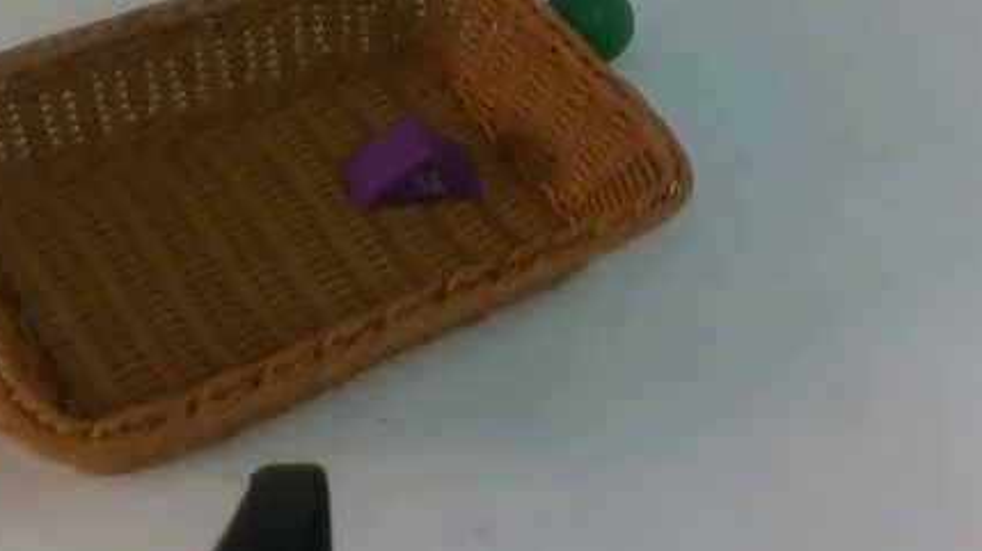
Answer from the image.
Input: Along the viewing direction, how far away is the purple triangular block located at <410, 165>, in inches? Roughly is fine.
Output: 24 inches
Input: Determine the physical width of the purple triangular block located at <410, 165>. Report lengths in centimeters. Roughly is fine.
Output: 4 centimeters
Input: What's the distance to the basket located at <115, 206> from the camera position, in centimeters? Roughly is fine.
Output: 61 centimeters
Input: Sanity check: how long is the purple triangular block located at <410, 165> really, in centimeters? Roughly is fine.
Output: 6 centimeters
